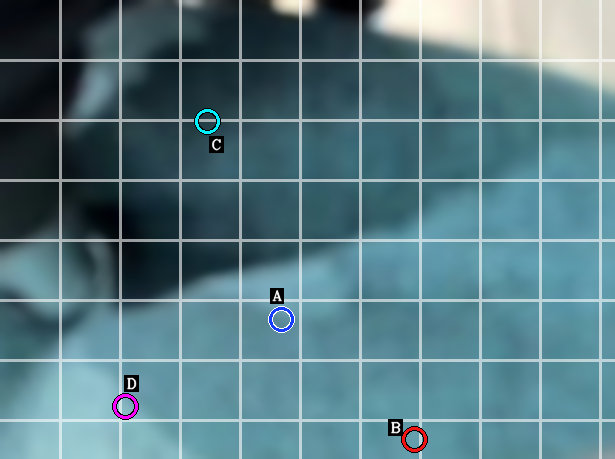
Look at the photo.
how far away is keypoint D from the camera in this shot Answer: 72 millimeters
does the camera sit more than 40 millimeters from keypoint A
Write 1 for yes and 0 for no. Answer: 1
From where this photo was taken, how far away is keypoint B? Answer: 66 millimeters
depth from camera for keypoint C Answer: 80 millimeters
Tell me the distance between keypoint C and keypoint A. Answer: 31 millimeters
